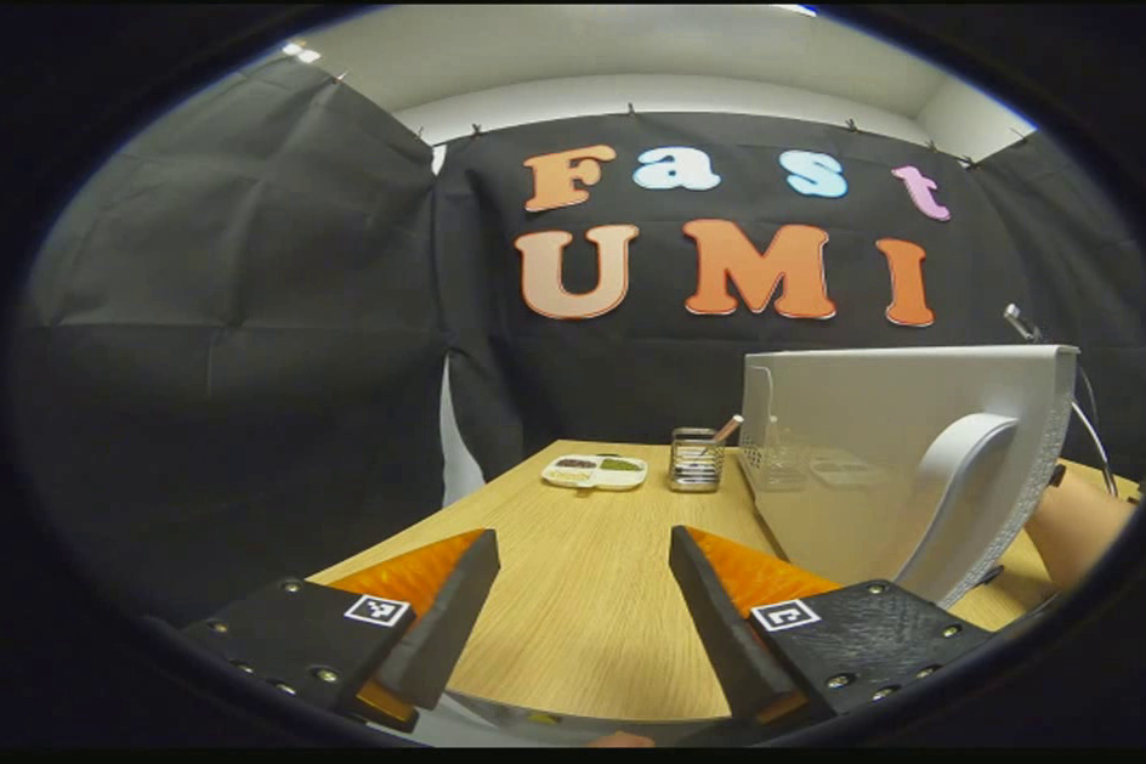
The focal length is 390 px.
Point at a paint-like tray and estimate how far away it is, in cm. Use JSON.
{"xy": [579, 471], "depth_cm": 63.1}
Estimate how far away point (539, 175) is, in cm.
101.1
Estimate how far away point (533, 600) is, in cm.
27.6
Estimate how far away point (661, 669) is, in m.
0.183
